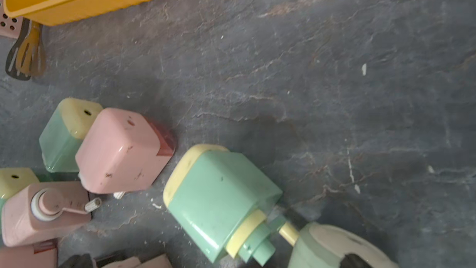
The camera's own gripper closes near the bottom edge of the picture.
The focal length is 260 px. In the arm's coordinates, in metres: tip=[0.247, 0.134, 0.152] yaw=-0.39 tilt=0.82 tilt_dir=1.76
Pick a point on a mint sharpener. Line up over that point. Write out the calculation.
Mint sharpener: pixel (224, 202)
Spot straight below the gripper: (302, 216)
Offset right in the picture ≈ -0.032 m
Offset up in the picture ≈ 0.015 m
Picture right, in the arm's axes = (cos(yaw), sin(yaw)) = (cos(-0.39), sin(-0.39)) = (0.925, -0.380)
Picture up, in the arm's axes = (-sin(yaw), cos(yaw)) = (0.380, 0.925)
Move = offset right × picture right + offset up × picture up = -0.032 × (0.925, -0.380) + 0.015 × (0.380, 0.925) = (-0.024, 0.026) m
New position = tip + move = (0.247, 0.134) + (-0.024, 0.026) = (0.223, 0.160) m
Distance to move = √((-0.024)² + 0.026²) = 0.035 m
Lined up to begin with (within 0.02 m)? 0.035 ≥ 0.02, so no
